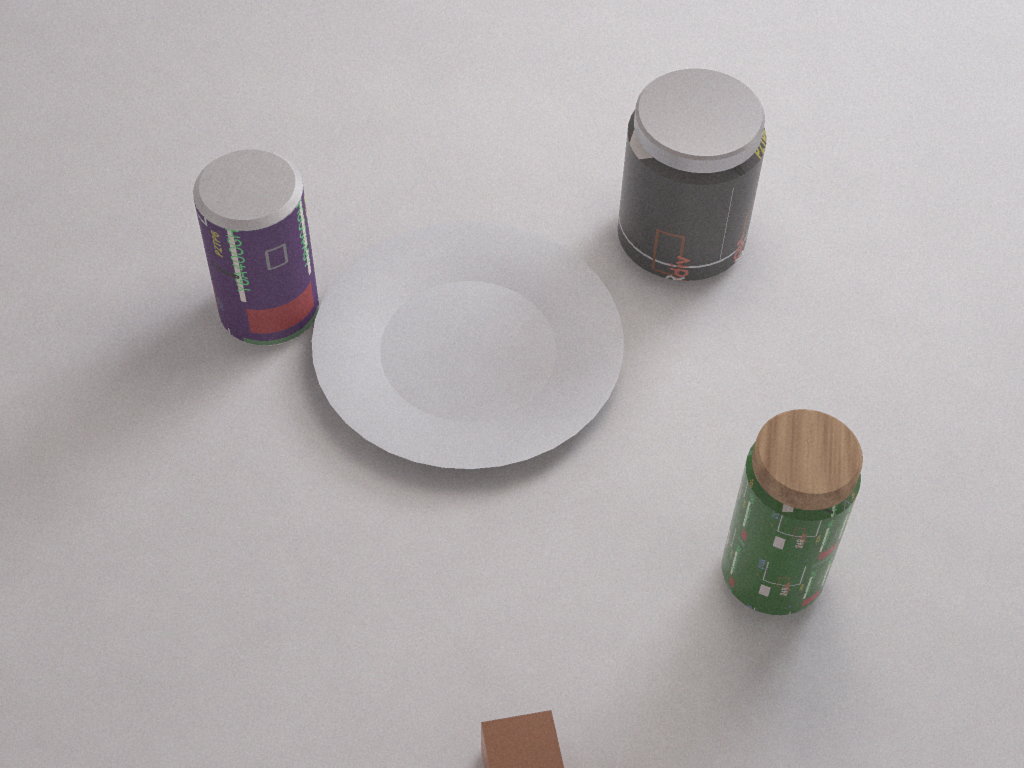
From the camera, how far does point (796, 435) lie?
833mm

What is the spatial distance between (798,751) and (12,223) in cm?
63.3

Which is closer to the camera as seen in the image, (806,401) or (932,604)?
(932,604)

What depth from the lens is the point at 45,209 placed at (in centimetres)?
109.5

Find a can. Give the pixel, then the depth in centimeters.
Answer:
(257, 246), 94.4 centimeters

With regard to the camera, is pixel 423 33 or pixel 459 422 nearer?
pixel 459 422

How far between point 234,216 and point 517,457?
22.3cm

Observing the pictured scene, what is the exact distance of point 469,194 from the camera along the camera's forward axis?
110.9cm

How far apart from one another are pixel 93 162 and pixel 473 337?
12.43 inches

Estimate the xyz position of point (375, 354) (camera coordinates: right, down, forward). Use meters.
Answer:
(-0.089, -0.019, 1.019)

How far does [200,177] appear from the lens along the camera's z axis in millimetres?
950

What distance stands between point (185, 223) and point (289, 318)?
0.136 meters

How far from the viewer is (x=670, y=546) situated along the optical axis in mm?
945

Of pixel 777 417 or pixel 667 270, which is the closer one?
pixel 777 417

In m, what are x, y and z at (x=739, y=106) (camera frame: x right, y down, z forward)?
(0.144, -0.176, 0.995)

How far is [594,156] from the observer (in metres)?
1.133

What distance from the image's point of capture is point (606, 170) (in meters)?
1.125

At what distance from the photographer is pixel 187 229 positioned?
108.6 centimetres
